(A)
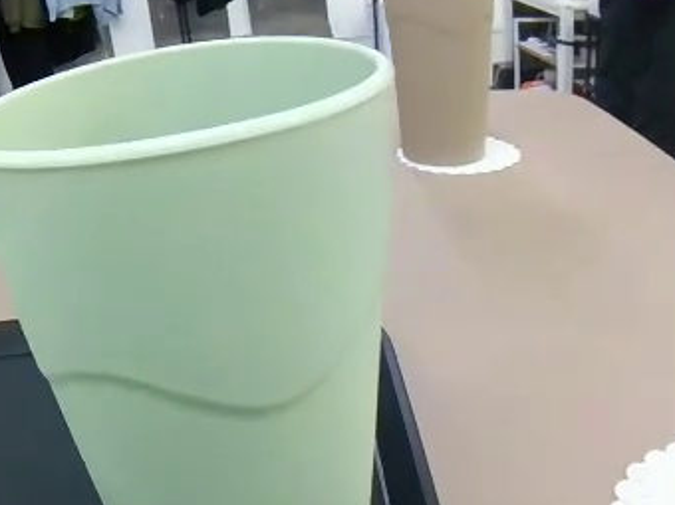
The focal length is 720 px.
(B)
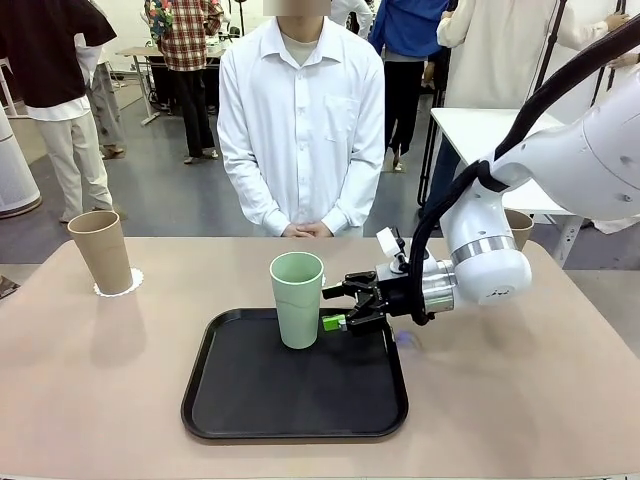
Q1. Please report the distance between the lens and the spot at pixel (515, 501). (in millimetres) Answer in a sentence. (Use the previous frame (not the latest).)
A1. I'd say 240 mm.

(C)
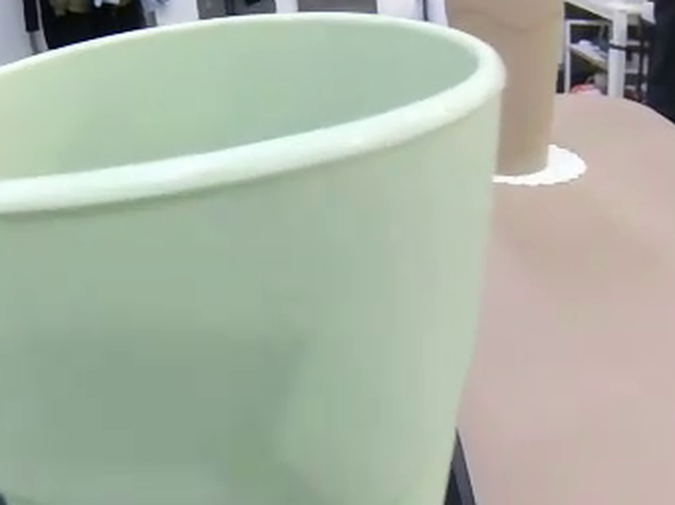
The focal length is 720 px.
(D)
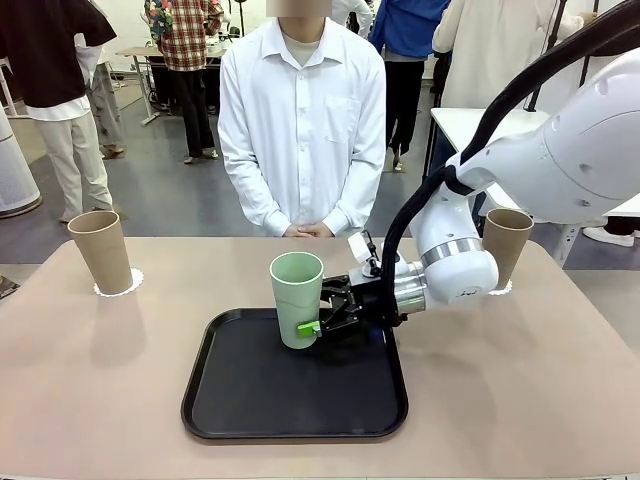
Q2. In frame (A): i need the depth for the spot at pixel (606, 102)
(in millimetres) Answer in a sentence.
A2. Its depth is about 2131 mm.

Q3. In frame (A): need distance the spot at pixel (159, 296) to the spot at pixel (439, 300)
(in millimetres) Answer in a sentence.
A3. The distance is about 270 mm.

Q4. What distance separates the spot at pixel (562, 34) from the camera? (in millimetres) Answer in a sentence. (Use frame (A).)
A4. That's 2646 mm.

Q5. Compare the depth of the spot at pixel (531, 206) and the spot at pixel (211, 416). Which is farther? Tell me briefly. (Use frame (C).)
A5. Looks like the spot at pixel (531, 206).

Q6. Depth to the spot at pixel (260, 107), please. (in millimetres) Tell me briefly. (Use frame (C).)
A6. Looks like 118 mm.

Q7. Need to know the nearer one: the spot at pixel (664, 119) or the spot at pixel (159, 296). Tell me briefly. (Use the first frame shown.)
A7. The spot at pixel (159, 296), it seems.

